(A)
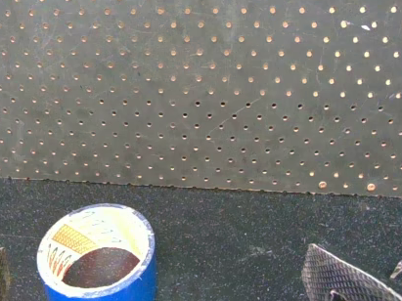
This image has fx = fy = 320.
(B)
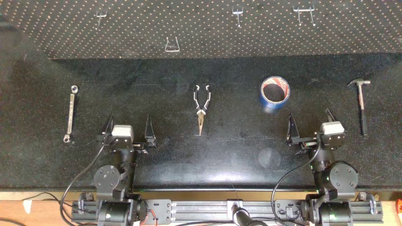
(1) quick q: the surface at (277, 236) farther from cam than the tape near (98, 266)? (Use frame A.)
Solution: Yes.
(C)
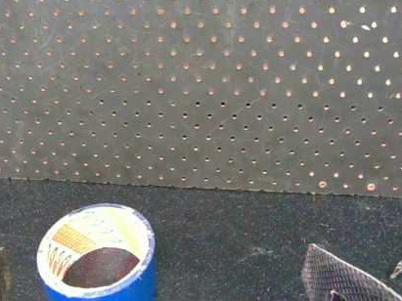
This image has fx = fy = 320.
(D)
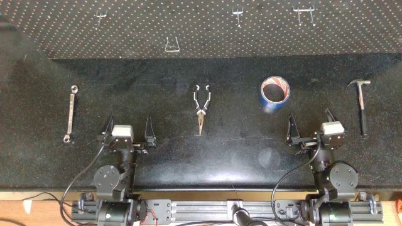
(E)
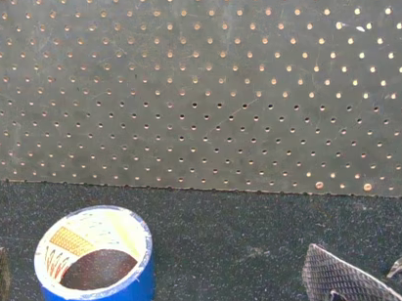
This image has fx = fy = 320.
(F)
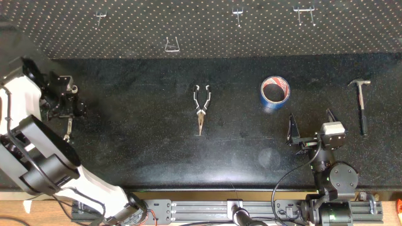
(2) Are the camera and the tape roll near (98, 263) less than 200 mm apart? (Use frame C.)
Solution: No.
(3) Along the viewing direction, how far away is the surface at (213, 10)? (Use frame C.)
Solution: 300 mm.
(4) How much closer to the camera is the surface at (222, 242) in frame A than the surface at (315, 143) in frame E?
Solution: 47 mm.
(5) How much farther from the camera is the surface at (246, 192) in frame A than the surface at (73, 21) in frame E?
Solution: 79 mm.
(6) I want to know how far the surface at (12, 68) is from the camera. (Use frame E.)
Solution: 319 mm.
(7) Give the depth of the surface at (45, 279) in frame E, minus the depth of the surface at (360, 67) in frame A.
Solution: -120 mm.
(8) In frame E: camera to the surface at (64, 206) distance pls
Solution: 343 mm.
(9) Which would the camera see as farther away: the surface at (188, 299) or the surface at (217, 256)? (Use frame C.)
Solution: The surface at (217, 256).
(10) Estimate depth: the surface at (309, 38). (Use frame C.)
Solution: 312 mm.
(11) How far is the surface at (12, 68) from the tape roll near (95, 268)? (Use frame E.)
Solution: 226 mm.
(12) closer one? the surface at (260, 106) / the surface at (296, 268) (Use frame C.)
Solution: The surface at (296, 268).
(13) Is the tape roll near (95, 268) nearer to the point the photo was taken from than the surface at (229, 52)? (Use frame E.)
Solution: Yes.
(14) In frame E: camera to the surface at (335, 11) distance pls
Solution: 304 mm.
